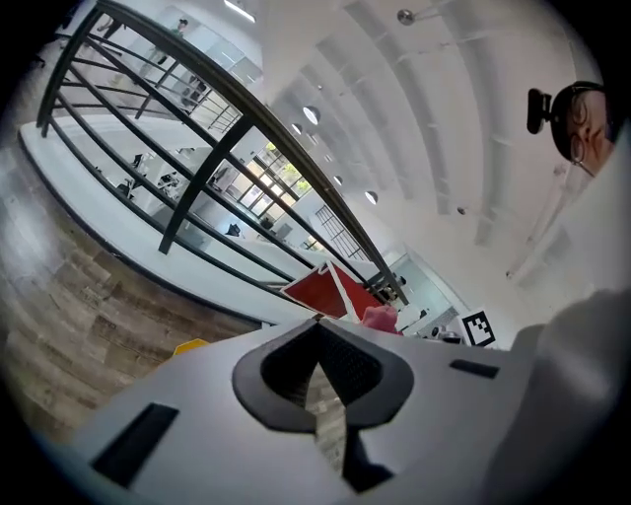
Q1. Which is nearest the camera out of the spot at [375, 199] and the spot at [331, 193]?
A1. the spot at [331, 193]

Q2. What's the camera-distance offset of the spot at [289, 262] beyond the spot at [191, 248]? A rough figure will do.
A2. ~86 in

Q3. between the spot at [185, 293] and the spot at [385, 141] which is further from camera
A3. the spot at [385, 141]

